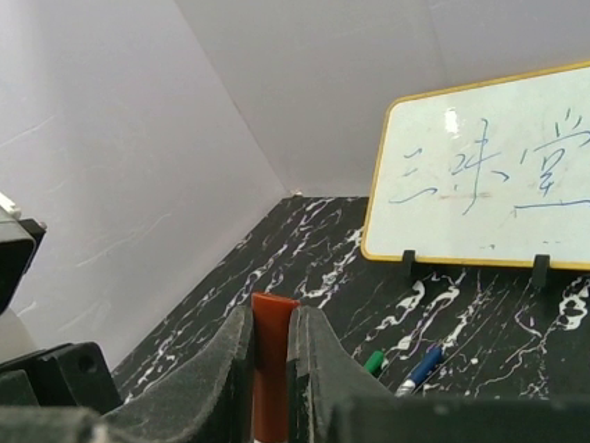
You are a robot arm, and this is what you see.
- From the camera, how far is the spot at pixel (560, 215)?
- About 50.9 cm.
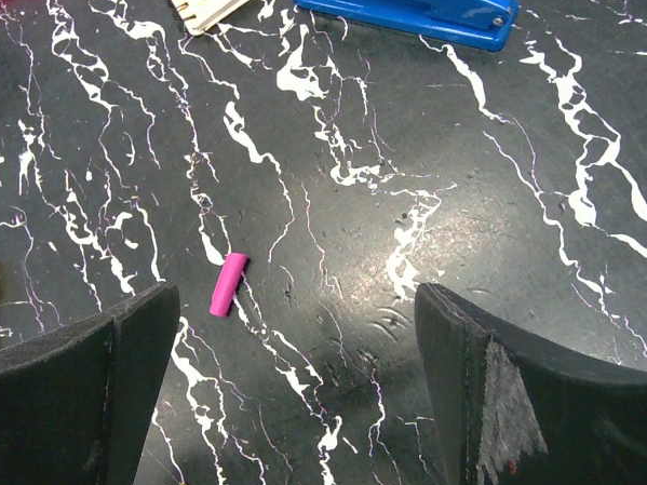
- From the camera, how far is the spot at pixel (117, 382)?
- About 9.9 cm.
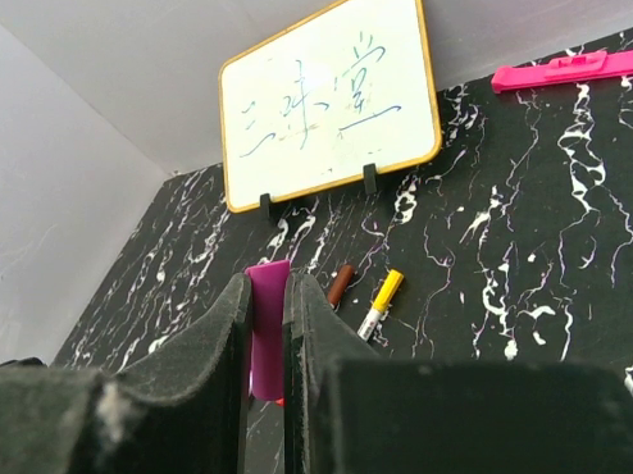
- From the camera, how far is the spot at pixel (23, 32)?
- About 78.6 cm.
